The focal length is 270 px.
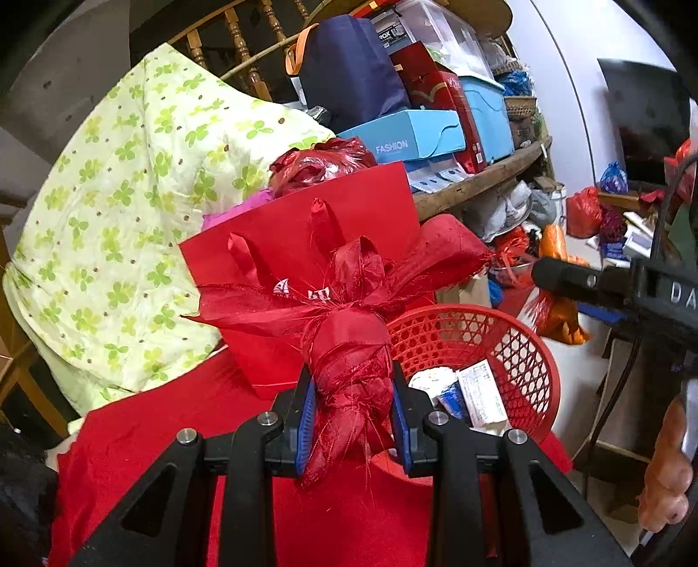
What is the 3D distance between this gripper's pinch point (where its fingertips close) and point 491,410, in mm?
234

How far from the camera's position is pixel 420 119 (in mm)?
448

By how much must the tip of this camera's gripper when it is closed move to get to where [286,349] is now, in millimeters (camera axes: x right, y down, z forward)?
(-99, 47, 290)

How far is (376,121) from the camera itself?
1.613ft

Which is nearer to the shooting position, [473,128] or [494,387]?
[494,387]

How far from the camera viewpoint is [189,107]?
0.62 meters

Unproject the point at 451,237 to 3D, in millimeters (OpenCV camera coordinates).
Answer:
(39, -24, 95)

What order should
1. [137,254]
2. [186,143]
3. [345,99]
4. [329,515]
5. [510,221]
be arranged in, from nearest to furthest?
1. [329,515]
2. [345,99]
3. [186,143]
4. [137,254]
5. [510,221]

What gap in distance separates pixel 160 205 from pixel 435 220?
107.6cm

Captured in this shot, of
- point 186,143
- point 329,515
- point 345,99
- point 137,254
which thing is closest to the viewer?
point 329,515

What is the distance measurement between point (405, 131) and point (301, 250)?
349 millimetres

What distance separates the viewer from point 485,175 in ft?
2.03

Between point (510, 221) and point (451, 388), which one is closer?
point (451, 388)

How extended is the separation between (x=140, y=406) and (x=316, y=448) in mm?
811

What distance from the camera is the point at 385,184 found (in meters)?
0.29

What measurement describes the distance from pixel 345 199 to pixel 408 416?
27.4cm

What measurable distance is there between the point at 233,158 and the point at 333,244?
47.3cm

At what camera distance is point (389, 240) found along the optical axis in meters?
0.33

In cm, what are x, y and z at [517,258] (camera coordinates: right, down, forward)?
(76.0, -18.3, 102.1)

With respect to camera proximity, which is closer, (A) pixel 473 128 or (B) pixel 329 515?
(B) pixel 329 515

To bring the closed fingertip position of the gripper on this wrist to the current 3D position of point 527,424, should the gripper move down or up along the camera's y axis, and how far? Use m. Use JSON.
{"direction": "down", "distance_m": 0.104}

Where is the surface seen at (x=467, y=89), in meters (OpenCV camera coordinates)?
(0.364, -0.640, 0.569)

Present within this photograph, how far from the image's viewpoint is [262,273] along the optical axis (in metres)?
0.35

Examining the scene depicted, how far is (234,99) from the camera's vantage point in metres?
0.62

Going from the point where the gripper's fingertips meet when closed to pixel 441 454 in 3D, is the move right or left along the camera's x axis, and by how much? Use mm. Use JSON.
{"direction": "right", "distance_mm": 25}

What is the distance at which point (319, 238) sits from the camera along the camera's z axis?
12.56 inches

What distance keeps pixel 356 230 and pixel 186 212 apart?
0.65 metres
